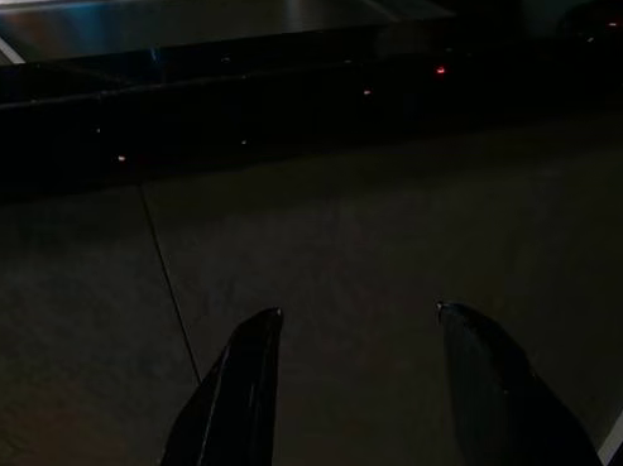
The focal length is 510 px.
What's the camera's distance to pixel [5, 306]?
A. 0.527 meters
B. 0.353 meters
B
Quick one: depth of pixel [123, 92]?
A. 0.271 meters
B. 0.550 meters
A
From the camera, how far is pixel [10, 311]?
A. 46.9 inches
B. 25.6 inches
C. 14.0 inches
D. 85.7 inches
C
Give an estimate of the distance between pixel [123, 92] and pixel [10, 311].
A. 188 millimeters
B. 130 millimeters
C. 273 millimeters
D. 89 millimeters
A
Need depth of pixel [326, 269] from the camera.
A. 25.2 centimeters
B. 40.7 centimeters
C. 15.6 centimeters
B
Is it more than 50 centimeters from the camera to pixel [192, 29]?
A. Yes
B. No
A
